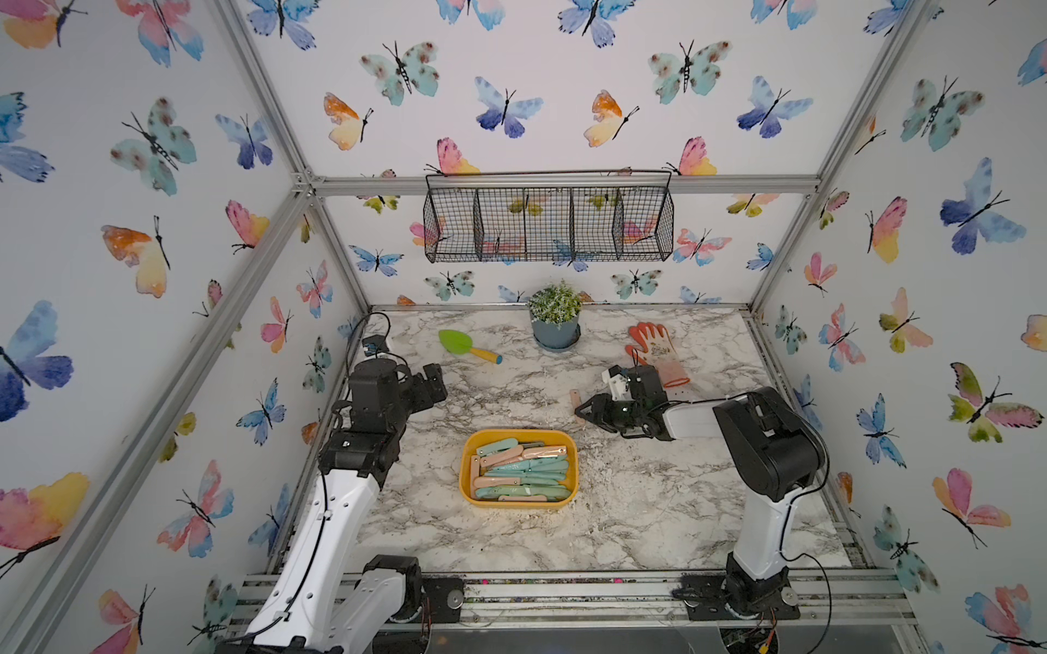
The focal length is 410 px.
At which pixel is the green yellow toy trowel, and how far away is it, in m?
(458, 341), 1.161 m
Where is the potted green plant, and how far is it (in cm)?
(555, 308), 101.0 cm
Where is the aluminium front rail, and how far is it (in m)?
(545, 598), 0.767 m
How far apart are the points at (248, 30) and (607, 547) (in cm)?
117.3
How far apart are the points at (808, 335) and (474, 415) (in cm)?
86.2
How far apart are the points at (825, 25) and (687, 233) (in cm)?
46.3
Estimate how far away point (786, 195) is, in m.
0.999
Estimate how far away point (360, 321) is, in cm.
125.7
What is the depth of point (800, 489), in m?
0.552
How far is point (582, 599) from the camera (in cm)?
76.7
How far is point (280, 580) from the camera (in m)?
0.421
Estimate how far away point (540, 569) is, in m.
0.791
